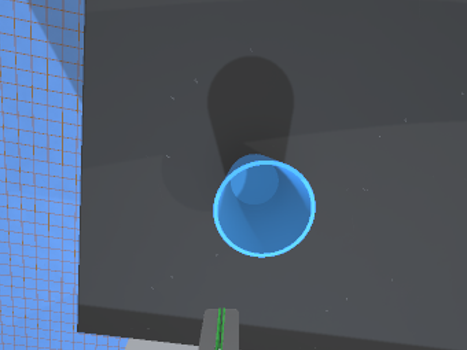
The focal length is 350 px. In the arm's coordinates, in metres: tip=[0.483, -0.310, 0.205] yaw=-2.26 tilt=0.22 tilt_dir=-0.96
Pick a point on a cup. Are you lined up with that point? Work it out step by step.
Cup: at (263, 206)
Where the gripper would land: (223, 204)
Gap right in the image ≈ 0.039 m
Gap up in the image ≈ -0.019 m
Image right, in the arm's axes = (cos(yaw), sin(yaw)) = (cos(-2.26), sin(-2.26)) = (-0.636, -0.772)
Image up, in the arm's axes = (-sin(yaw), cos(yaw)) = (0.772, -0.636)
Move = gap right * image right + gap up * image up = 0.039 * (-0.636, -0.772) + (-0.019) * (0.772, -0.636) = (-0.039, -0.018) m
Target = tip + move = (0.483, -0.310) + (-0.039, -0.018) = (0.444, -0.328) m
Distance to move = sqrt((-0.039)^2 + (-0.018)^2) = 0.043 m
Lined up (within 0.02 m)? 0.043 >= 0.02, so no
